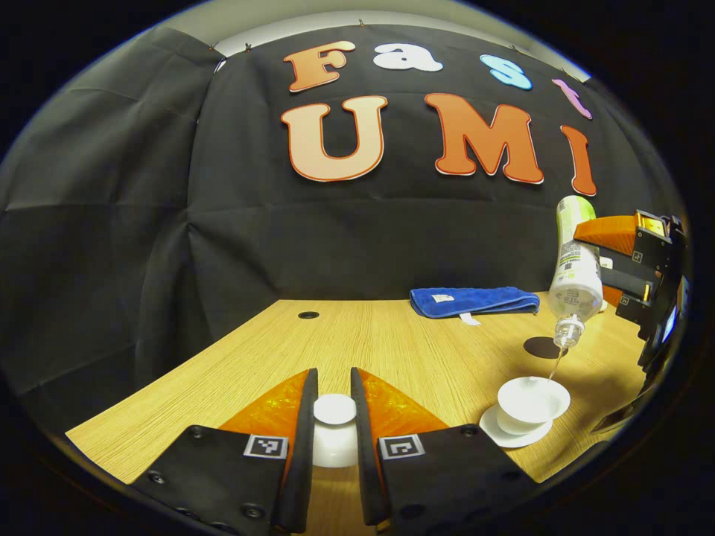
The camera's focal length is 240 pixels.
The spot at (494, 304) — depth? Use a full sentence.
The spot at (494, 304) lies at roughly 56.1 centimetres from the camera.

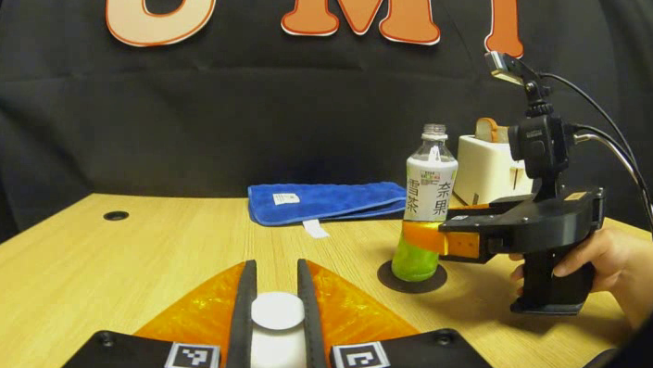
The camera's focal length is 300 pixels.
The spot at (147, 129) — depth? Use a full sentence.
The spot at (147, 129) lies at roughly 58.1 centimetres from the camera.

